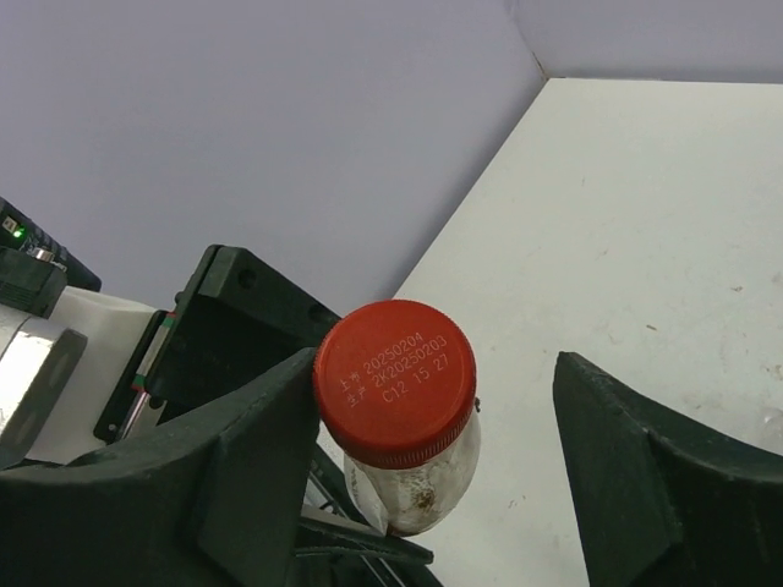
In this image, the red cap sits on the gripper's left.
